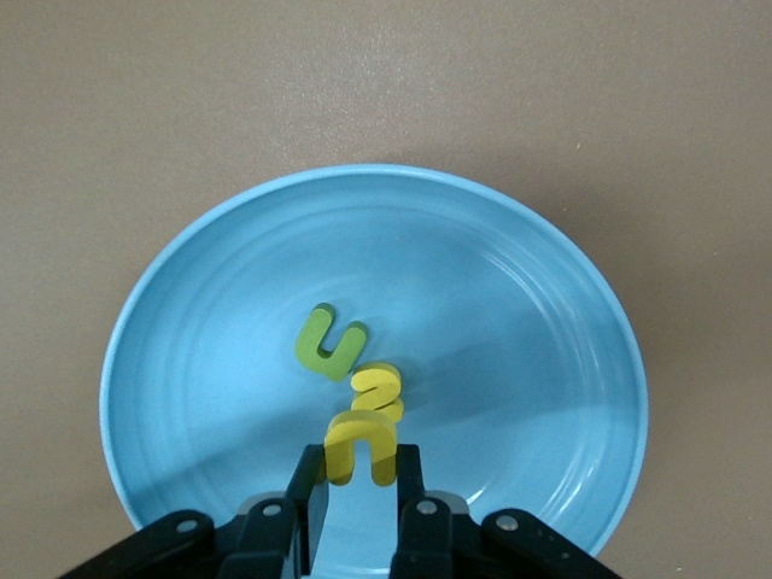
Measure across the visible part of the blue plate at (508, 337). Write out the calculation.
Physical span: about 18.2 cm
Edge pixels: (112, 337), (642, 368)
Span in the image = sqrt((642 - 112)^2 + (368 - 337)^2) = 531 px
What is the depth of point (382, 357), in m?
0.183
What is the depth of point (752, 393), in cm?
19.4
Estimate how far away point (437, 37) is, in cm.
16.2
